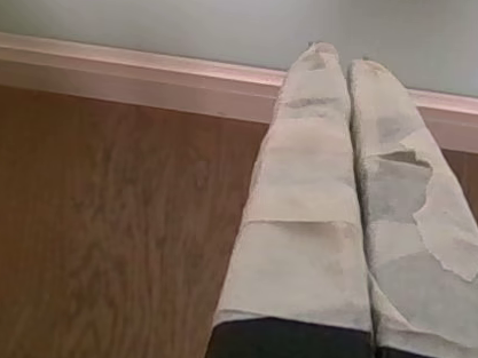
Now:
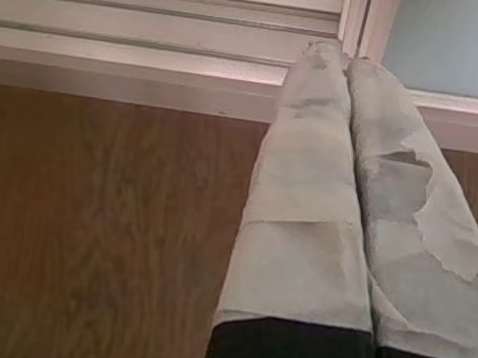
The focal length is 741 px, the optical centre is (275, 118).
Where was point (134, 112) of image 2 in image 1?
[134, 113]
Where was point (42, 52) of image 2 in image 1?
[43, 53]
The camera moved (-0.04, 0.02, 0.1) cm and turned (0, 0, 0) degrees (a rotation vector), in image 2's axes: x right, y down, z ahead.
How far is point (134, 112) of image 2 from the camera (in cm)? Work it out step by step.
Match in image 1: (134, 113)
Lens distortion: small
With the camera's turn undone = (134, 113) rotated by (0, 0, 0) degrees = (134, 113)
Disparity in y = 113 - 112 = 1 px, too small to triangulate
Depth by eye ≈ 73.0 cm
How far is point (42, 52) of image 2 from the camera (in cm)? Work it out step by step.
Match in image 1: (43, 53)
Lens distortion: small
With the camera's turn undone = (43, 53) rotated by (0, 0, 0) degrees = (43, 53)
Disparity in x = 43 - 42 = 1 px, too small to triangulate
Depth by eye ≈ 68.4 cm
